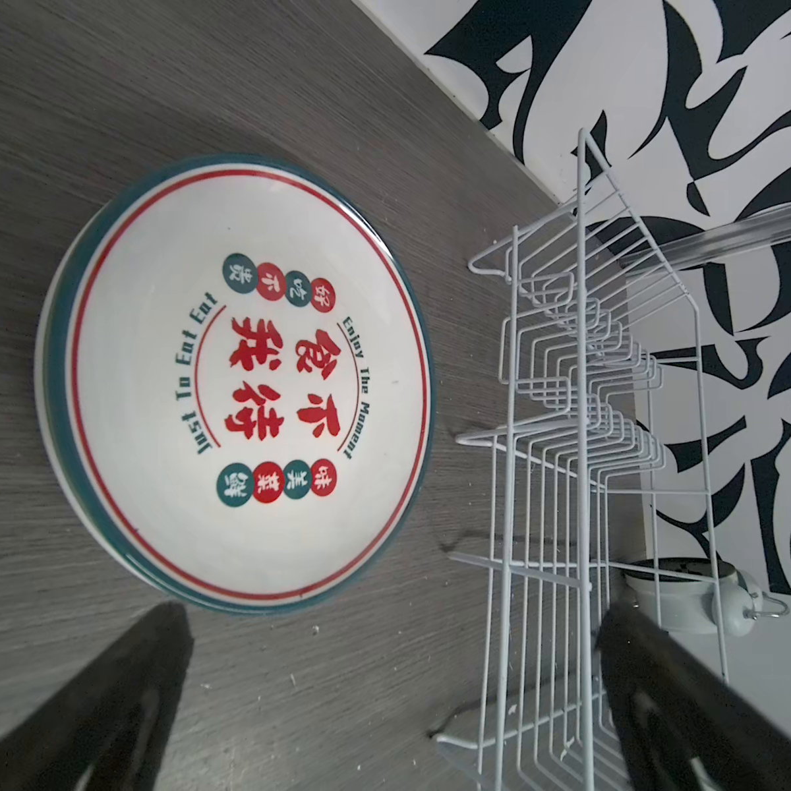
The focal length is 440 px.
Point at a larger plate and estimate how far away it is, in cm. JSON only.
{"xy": [234, 380], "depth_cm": 21.5}
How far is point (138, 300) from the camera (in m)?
0.189
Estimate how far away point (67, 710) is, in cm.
7.0
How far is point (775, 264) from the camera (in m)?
0.632
